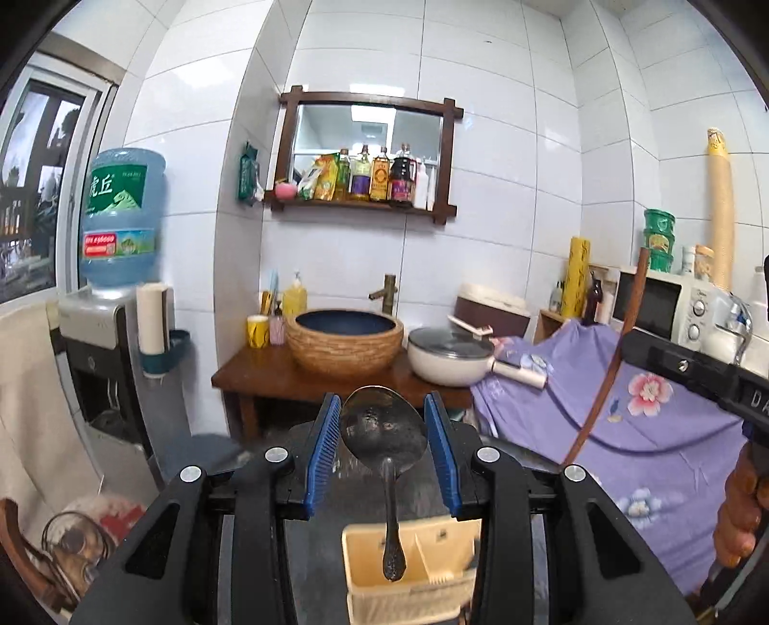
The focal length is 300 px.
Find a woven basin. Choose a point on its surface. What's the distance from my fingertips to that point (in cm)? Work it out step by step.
Where the fingertips would meet: pixel (383, 400), depth ≈ 13.1 cm
Woven basin: pixel (343, 341), depth ≈ 79.7 cm
Ahead = object depth − fingertip depth = 79.7 − 13.1 = 66.6 cm
Right of the fingertips ≈ -11.0 cm
Down from the fingertips ≈ 1.4 cm
Total distance = √(ahead² + right² + down²) = √(66.6² + (-11.0)² + 1.4²) = 67.5 cm
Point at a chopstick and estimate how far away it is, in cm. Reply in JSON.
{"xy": [630, 310], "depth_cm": 11.5}
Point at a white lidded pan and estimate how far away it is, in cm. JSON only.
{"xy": [451, 356], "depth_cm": 81.7}
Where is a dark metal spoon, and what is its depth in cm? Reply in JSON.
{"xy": [385, 433], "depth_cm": 12.4}
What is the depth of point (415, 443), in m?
0.12
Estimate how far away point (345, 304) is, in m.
1.21
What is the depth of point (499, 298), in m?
1.03
